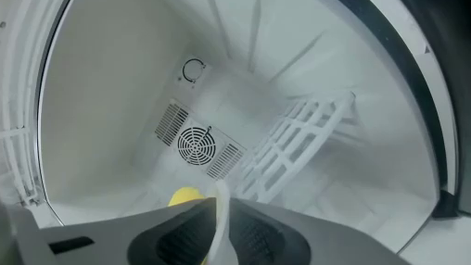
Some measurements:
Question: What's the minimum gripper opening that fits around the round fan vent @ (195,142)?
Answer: 79mm

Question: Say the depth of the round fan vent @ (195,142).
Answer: 281mm

